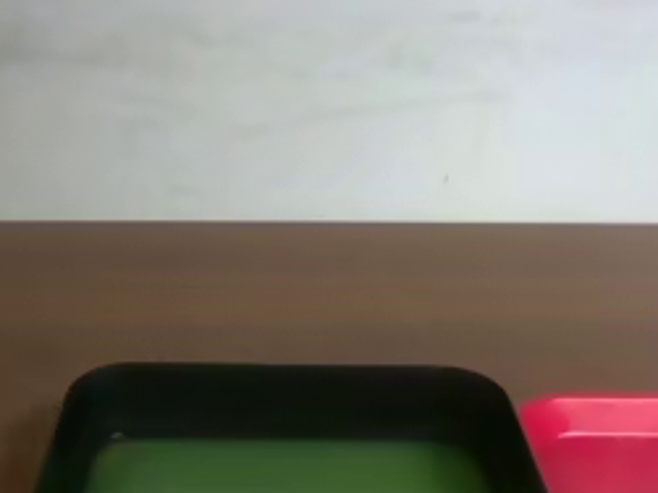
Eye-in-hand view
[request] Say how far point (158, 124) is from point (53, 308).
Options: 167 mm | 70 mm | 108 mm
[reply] 167 mm
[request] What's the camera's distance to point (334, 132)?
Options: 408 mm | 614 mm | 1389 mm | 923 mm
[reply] 614 mm
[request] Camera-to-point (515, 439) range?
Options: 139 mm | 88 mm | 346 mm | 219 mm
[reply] 346 mm
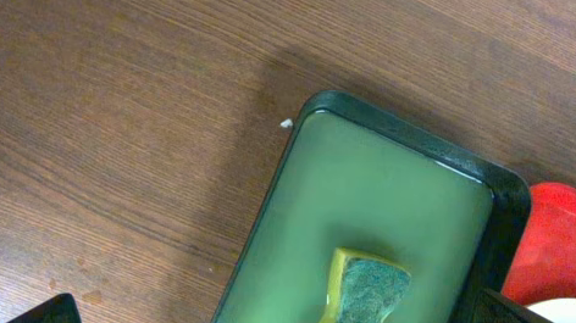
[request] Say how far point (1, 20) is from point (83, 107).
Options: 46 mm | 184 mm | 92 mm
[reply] 92 mm
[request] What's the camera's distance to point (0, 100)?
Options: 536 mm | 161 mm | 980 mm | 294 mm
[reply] 294 mm
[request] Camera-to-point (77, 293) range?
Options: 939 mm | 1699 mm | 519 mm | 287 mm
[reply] 287 mm
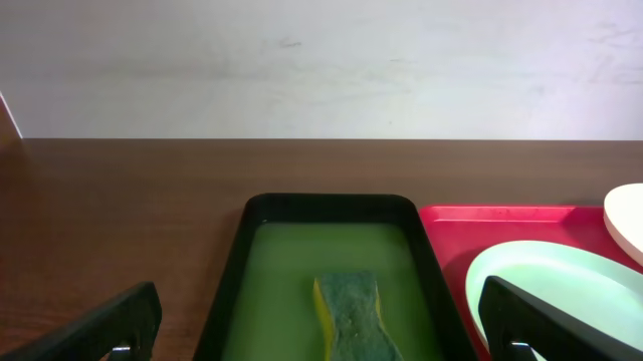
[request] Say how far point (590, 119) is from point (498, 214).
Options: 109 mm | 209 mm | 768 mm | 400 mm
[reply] 400 mm
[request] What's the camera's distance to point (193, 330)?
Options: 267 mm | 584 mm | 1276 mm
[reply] 267 mm
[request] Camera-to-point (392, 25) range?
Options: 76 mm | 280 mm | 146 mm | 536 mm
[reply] 536 mm
